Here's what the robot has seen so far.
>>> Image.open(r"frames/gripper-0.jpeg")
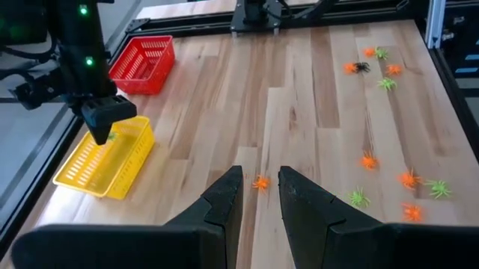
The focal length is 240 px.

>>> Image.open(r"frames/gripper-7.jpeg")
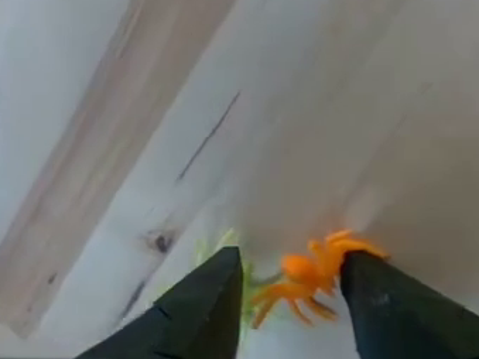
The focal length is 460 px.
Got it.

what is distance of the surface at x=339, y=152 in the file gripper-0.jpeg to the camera About 39.6 cm.
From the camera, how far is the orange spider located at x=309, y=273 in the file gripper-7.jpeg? About 9.7 cm.
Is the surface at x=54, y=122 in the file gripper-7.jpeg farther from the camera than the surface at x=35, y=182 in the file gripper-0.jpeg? No.
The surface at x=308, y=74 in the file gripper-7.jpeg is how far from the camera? About 8.4 cm.
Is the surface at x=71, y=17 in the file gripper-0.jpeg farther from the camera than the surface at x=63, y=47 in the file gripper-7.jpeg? Yes.
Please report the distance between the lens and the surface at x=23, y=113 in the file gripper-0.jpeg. About 201.9 cm.
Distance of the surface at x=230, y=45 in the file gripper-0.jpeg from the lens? About 61.3 cm.
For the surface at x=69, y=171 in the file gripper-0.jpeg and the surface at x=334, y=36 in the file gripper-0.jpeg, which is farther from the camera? The surface at x=334, y=36 in the file gripper-0.jpeg.
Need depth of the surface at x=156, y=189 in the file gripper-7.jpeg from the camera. About 10.2 cm.
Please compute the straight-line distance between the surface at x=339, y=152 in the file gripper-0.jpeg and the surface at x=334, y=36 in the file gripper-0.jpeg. About 31.6 cm.
